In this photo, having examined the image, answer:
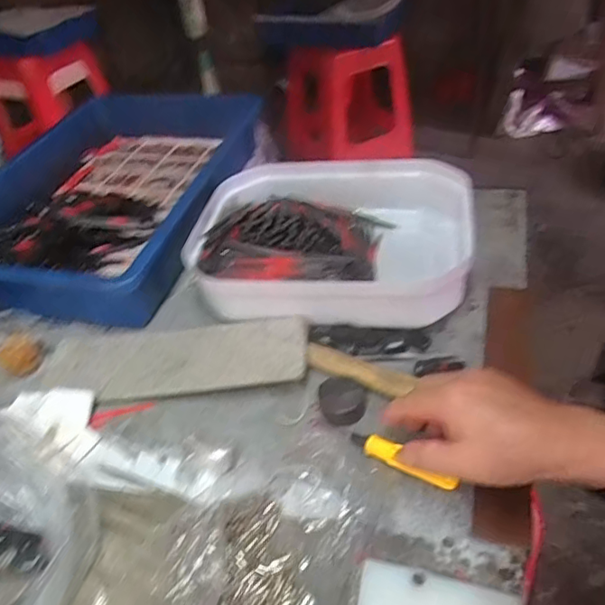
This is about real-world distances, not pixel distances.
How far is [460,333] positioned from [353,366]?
0.352 ft

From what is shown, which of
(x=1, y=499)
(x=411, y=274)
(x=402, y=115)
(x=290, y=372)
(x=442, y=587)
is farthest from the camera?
(x=402, y=115)

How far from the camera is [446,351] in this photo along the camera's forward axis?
481mm

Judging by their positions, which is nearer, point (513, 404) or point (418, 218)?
point (513, 404)

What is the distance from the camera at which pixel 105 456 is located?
0.444 m

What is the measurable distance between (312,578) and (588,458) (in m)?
0.185

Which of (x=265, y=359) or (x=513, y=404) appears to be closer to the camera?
(x=513, y=404)

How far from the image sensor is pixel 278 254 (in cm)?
53.0

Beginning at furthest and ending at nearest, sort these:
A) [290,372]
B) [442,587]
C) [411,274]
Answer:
1. [411,274]
2. [290,372]
3. [442,587]

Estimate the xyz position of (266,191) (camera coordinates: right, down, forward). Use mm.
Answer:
(-43, -132, 649)

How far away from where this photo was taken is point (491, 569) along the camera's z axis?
0.345 m

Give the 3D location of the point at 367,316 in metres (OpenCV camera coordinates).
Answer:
(0.058, 0.013, 0.489)

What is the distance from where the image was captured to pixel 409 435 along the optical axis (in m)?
0.423

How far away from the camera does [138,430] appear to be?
1.519 ft

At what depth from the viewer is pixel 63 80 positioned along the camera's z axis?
79.14 inches

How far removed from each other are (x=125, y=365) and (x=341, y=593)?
0.287 meters

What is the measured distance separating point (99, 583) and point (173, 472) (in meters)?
0.088

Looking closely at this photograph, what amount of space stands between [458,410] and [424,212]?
1.098ft

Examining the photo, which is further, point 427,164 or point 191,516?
point 427,164

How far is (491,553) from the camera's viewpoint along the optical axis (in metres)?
0.351

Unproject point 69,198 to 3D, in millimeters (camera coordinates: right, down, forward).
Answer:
(-314, -141, 735)

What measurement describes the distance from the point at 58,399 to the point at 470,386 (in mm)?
344

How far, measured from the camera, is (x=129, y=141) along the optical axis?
895mm
